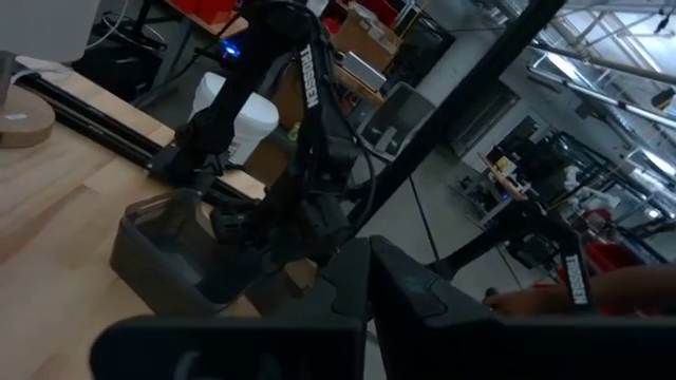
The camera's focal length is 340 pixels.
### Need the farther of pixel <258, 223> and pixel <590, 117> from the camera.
pixel <590, 117>

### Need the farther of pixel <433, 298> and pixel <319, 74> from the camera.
pixel <319, 74>

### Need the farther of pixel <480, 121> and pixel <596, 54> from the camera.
pixel <480, 121>

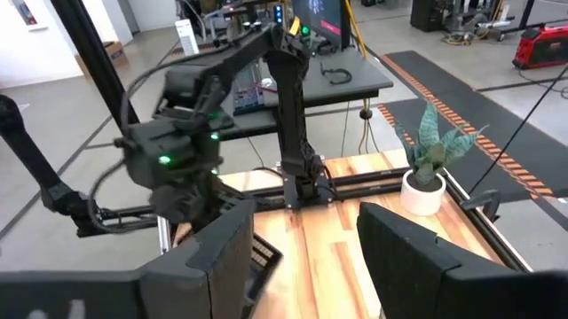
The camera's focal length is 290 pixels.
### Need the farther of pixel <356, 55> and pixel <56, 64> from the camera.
pixel <56, 64>

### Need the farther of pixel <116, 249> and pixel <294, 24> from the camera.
pixel <116, 249>

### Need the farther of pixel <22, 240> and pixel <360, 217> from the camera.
pixel <22, 240>

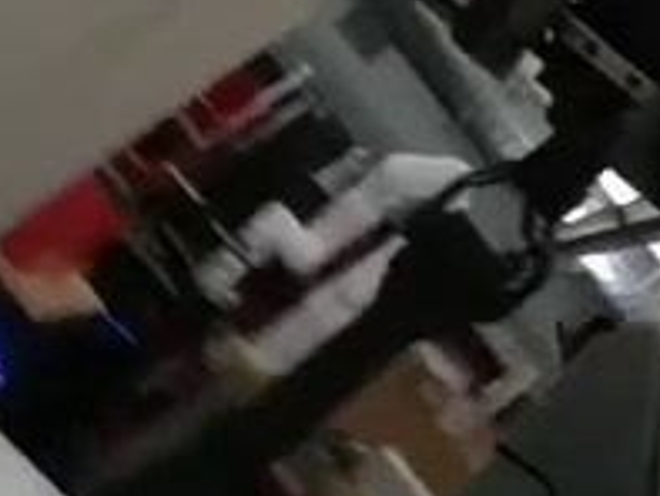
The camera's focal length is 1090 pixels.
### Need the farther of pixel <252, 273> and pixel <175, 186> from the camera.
pixel <175, 186>

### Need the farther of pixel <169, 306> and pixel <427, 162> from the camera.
pixel <169, 306>

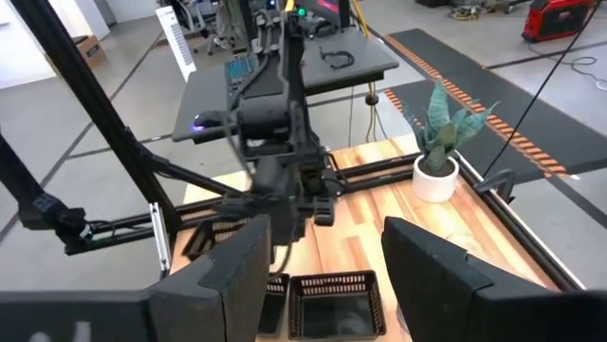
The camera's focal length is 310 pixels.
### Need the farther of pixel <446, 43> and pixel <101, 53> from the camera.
pixel <101, 53>

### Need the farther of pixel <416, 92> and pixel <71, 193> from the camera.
pixel <416, 92>

